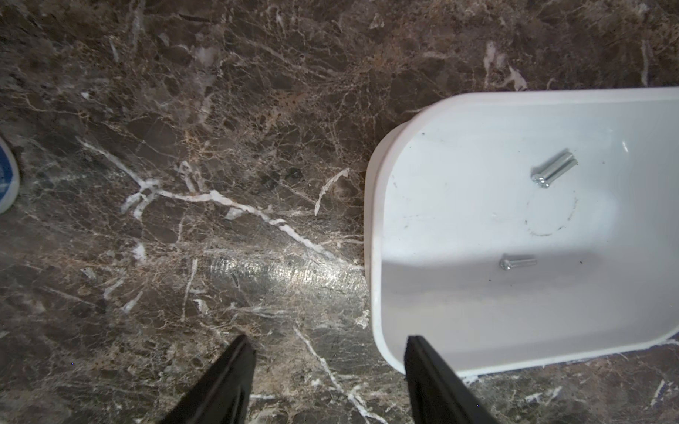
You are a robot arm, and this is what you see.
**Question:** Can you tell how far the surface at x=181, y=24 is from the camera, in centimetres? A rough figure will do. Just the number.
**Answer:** 14

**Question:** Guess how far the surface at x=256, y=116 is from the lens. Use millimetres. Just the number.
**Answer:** 161

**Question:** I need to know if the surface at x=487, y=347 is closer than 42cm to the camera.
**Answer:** yes

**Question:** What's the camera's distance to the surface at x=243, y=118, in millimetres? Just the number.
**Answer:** 160

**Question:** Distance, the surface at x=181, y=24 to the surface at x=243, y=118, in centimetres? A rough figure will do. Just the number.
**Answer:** 6

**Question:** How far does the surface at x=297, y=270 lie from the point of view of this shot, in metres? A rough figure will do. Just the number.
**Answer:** 0.20

